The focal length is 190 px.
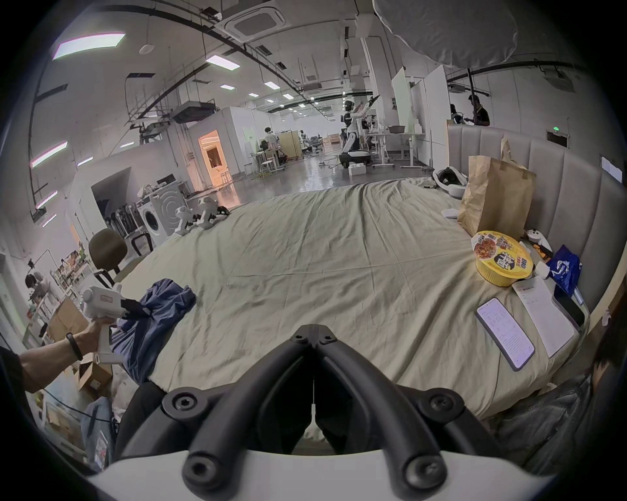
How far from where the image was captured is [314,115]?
605.4 centimetres

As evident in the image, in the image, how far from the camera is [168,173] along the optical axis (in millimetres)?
5681

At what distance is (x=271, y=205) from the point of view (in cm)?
104.9

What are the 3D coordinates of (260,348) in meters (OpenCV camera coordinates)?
(-0.104, 0.189, 0.320)

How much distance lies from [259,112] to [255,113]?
0.168 m

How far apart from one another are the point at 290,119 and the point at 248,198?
16.308 ft

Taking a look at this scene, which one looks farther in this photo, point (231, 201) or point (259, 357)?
point (231, 201)

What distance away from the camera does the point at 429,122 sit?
7.833 ft

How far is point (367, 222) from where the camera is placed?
645mm

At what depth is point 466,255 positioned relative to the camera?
39.7 centimetres

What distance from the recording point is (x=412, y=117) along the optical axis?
272.4 centimetres

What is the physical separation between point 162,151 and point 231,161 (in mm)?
3210

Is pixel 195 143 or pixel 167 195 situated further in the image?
pixel 195 143

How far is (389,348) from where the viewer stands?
271mm

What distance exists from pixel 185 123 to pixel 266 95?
362.2 cm

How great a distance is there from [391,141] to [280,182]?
339.5 centimetres

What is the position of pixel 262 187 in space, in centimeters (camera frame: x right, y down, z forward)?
(-122.6, -153.3, 420.8)

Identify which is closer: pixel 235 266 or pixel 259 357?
pixel 259 357

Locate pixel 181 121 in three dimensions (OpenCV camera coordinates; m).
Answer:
(-4.975, -4.877, 4.648)

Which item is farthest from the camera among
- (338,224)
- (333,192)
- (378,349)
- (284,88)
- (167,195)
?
(284,88)

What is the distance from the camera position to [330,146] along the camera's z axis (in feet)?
20.859

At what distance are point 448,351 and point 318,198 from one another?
2.933 ft

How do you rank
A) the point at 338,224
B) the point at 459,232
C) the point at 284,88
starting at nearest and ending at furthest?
the point at 459,232 < the point at 338,224 < the point at 284,88
